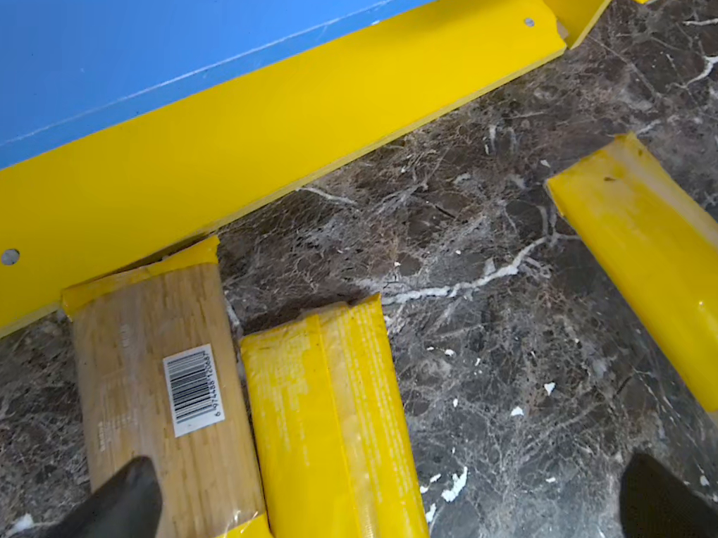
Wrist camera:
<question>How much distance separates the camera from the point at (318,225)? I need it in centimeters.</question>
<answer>Close to 33.2 centimeters.</answer>
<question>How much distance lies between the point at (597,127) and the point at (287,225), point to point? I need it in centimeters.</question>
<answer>Looks like 27.5 centimeters.</answer>
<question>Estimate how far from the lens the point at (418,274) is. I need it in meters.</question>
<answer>0.329 meters.</answer>
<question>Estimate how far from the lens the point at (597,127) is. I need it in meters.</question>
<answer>It's roughly 0.386 meters from the lens.</answer>
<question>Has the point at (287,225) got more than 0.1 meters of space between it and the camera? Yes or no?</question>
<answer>yes</answer>
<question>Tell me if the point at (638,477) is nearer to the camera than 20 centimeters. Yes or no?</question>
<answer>yes</answer>
